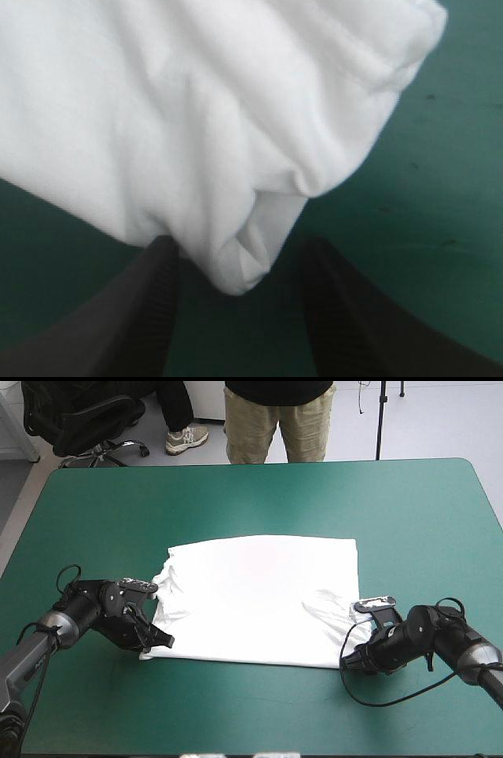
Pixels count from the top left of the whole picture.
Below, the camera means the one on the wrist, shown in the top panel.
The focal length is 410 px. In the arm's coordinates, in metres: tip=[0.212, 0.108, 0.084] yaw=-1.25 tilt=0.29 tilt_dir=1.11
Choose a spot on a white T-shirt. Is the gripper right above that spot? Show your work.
White T-shirt: pixel (180, 103)
Where the gripper would land: (241, 266)
Error right in the image ≈ -0.017 m
Error up in the image ≈ 0.048 m
Image right, in the arm's axes = (cos(yaw), sin(yaw)) = (cos(-1.25), sin(-1.25)) = (0.315, -0.949)
Image up, in the arm's axes = (-sin(yaw), cos(yaw)) = (0.949, 0.315)
Move = error right × image right + error up × image up = -0.017 × (0.315, -0.949) + 0.048 × (0.949, 0.315) = (0.040, 0.031) m
New position = tip + move = (0.212, 0.108) + (0.040, 0.031) = (0.252, 0.139) m
Distance to move = √(0.040² + 0.031²) = 0.051 m
Lined up (within 0.02 m)? 0.051 ≥ 0.02, so no
